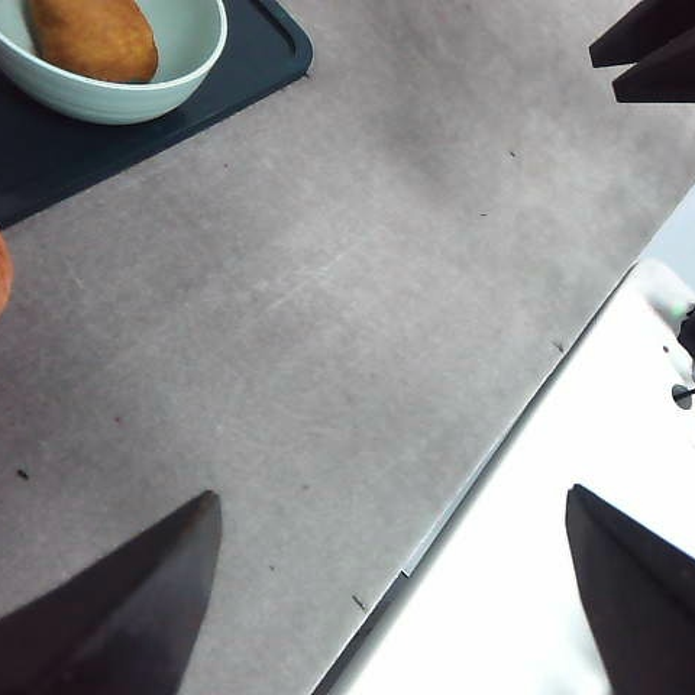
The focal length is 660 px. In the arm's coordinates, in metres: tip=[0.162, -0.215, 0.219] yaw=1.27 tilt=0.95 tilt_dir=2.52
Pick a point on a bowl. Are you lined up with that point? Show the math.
Bowl: pixel (190, 28)
Going straight down, the gripper lands at: (211, 634)
Gap right in the picture ≈ -0.060 m
Gap up in the picture ≈ 0.302 m
Picture right, in the arm's axes = (cos(yaw), sin(yaw)) = (cos(1.27), sin(1.27)) = (0.296, 0.955)
Picture up, in the arm's axes = (-sin(yaw), cos(yaw)) = (-0.955, 0.296)
Move = gap right × picture right + gap up × picture up = -0.060 × (0.296, 0.955) + 0.302 × (-0.955, 0.296) = (-0.306, 0.032) m
New position = tip + move = (0.162, -0.215) + (-0.306, 0.032) = (-0.144, -0.183) m
Distance to move = √((-0.306)² + 0.032²) = 0.308 m
Lined up (within 0.02 m)? 0.308 ≥ 0.02, so no
